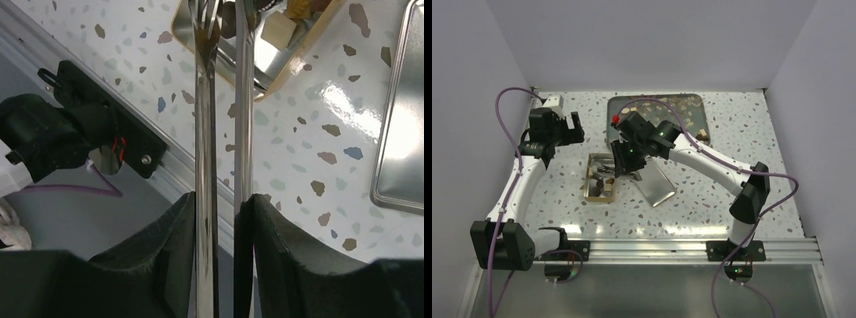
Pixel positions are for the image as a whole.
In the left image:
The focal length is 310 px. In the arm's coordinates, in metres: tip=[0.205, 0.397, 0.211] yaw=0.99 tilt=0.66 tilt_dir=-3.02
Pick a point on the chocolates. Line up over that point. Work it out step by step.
Chocolates: at (278, 26)
Spot straight below the gripper: (224, 200)
Error right in the image ≈ -0.032 m, after correcting for the viewing angle (in raw pixels, the point is right of the landing spot)
Error up in the image ≈ 0.083 m
Image right, in the arm's axes = (cos(yaw), sin(yaw)) = (cos(0.99), sin(0.99)) = (0.549, 0.836)
Image up, in the arm's axes = (-sin(yaw), cos(yaw)) = (-0.836, 0.549)
Move = error right × image right + error up × image up = -0.032 × (0.549, 0.836) + 0.083 × (-0.836, 0.549) = (-0.087, 0.019) m
Target = tip + move = (0.205, 0.397) + (-0.087, 0.019) = (0.118, 0.416) m
Distance to move = √((-0.087)² + 0.019²) = 0.089 m
Already lined up (within 0.02 m)? 0.089 ≥ 0.02, so no
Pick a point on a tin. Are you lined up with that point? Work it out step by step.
Tin: at (314, 42)
Spot straight below the gripper: (224, 200)
Error right in the image ≈ -0.005 m, after correcting for the viewing angle (in raw pixels, the point is right of the landing spot)
Error up in the image ≈ 0.070 m
Image right, in the arm's axes = (cos(yaw), sin(yaw)) = (cos(0.99), sin(0.99)) = (0.549, 0.836)
Image up, in the arm's axes = (-sin(yaw), cos(yaw)) = (-0.836, 0.549)
Move = error right × image right + error up × image up = -0.005 × (0.549, 0.836) + 0.070 × (-0.836, 0.549) = (-0.061, 0.034) m
Target = tip + move = (0.205, 0.397) + (-0.061, 0.034) = (0.144, 0.431) m
Distance to move = √((-0.061)² + 0.034²) = 0.070 m
Lined up (within 0.02 m)? 0.070 ≥ 0.02, so no
